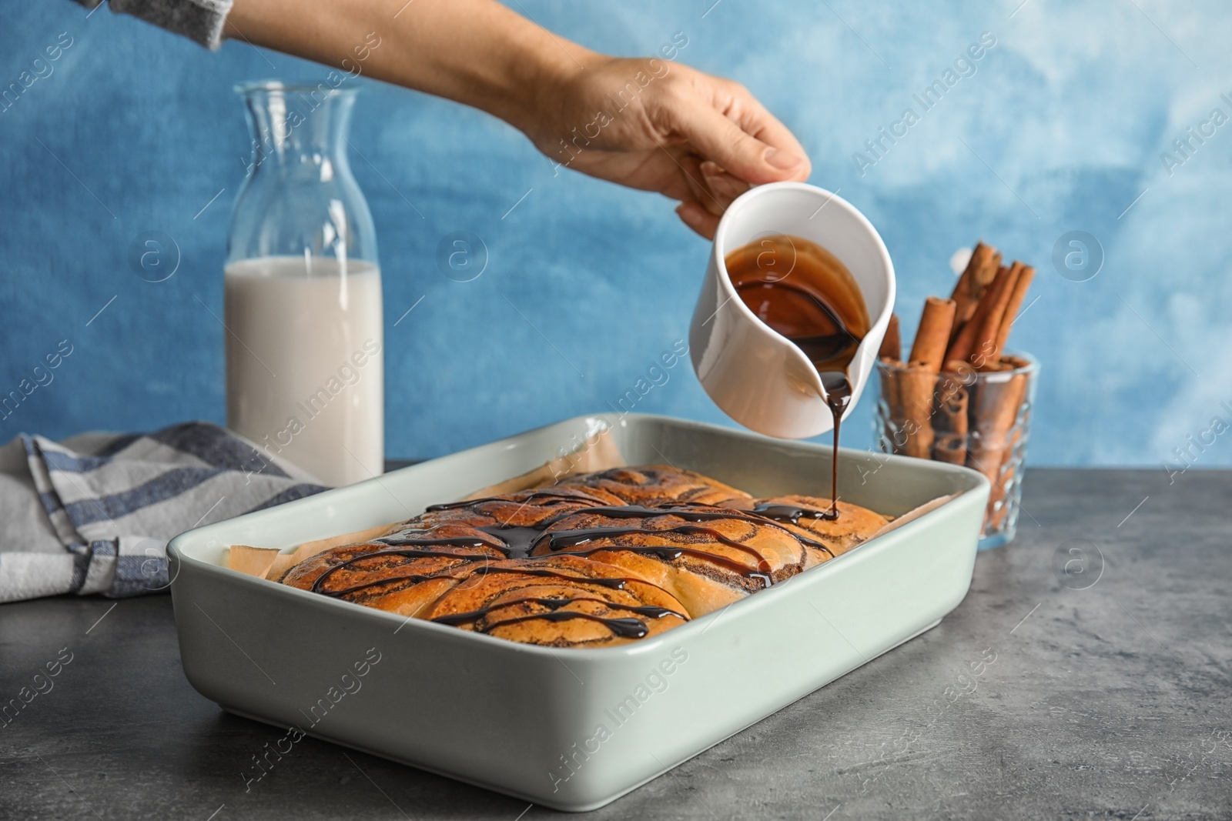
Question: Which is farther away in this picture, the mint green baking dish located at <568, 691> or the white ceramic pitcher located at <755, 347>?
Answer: white ceramic pitcher

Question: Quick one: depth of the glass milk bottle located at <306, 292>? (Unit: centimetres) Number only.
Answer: 95.9

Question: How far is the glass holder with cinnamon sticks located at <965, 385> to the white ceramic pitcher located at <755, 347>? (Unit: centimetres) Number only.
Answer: 19.2

